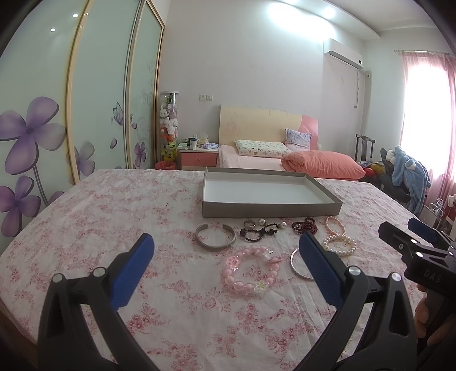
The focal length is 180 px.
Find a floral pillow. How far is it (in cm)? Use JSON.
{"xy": [274, 149], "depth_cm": 197.5}
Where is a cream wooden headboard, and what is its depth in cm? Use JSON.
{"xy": [250, 124], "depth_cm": 224.5}
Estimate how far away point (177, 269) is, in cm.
21.2
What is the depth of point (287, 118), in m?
2.251
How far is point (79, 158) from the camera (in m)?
0.765
